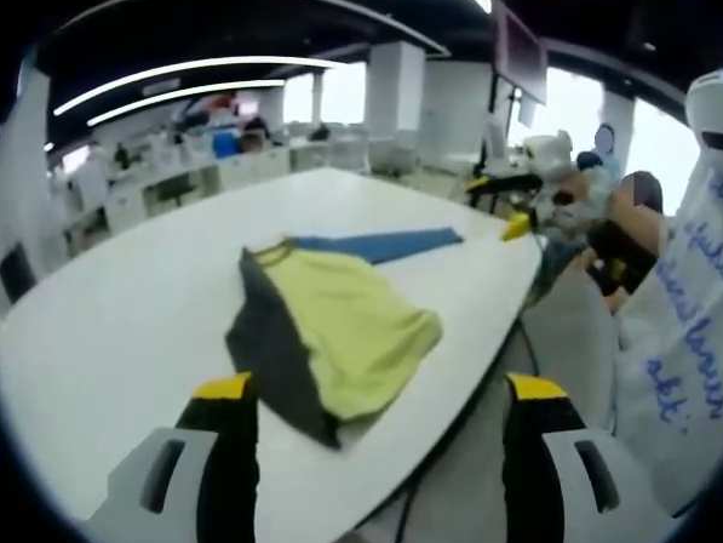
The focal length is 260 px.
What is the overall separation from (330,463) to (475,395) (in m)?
0.215

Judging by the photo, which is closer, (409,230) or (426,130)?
(409,230)

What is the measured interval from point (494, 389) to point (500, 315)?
16.2cm

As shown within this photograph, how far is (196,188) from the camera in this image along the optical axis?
2.654m

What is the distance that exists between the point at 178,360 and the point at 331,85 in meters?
6.152

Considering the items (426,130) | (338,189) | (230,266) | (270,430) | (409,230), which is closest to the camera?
(270,430)

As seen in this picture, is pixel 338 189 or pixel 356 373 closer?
pixel 356 373

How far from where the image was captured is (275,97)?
5026mm

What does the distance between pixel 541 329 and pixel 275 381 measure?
395mm

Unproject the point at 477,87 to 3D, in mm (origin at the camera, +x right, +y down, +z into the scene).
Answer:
(2065, -3379, 3466)

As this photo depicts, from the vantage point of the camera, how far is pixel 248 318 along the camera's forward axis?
0.381 metres

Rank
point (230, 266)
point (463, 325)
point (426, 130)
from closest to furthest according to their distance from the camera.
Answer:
point (463, 325), point (230, 266), point (426, 130)

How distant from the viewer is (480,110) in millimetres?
3661

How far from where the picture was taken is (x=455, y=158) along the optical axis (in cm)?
227.9

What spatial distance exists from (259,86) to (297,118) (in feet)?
4.532

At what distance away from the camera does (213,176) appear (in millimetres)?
2134

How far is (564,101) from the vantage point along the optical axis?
7.600ft

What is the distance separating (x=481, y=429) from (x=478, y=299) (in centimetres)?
26.4

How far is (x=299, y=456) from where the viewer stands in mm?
225

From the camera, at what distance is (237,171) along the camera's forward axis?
83.88 inches

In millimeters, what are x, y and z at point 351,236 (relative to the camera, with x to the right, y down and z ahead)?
(-25, -88, 653)

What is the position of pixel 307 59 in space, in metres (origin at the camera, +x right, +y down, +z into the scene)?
(-1.285, -4.613, 4.135)

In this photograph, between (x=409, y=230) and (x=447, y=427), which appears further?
(x=409, y=230)
